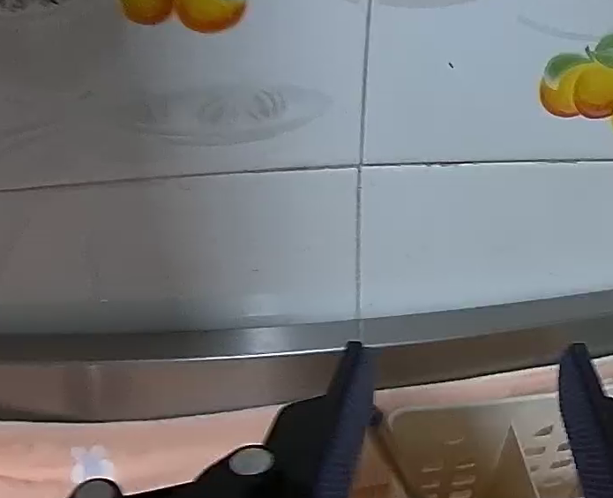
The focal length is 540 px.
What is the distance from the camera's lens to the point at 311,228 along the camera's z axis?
0.317 meters

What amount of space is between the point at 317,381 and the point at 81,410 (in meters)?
0.174

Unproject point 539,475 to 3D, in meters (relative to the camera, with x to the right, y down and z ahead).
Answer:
(0.135, 0.143, 0.292)

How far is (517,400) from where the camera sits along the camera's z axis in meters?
0.256

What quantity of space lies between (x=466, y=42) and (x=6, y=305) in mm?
337

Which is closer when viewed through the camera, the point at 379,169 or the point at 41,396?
the point at 379,169

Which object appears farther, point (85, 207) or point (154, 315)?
point (154, 315)

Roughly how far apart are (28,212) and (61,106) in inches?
2.84

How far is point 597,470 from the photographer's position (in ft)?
0.259

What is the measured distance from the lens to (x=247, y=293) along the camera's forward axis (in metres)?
0.341

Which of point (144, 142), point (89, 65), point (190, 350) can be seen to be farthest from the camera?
point (190, 350)

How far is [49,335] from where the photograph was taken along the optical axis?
34.9 centimetres

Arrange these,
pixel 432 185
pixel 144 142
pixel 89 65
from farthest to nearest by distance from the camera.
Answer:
pixel 432 185, pixel 144 142, pixel 89 65

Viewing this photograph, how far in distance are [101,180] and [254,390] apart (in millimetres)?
161

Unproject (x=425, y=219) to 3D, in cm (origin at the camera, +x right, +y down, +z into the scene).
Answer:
(7.1, -1.8, 31.7)

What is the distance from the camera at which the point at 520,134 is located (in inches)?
11.34

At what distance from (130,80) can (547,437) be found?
0.295m

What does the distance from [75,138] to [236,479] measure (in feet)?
0.808

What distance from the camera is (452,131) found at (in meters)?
0.286

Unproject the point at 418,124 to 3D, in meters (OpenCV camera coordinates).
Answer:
(0.059, -0.067, 0.283)

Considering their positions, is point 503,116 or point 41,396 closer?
point 503,116

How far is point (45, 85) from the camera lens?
0.850 feet

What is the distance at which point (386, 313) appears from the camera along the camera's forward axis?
1.172 feet
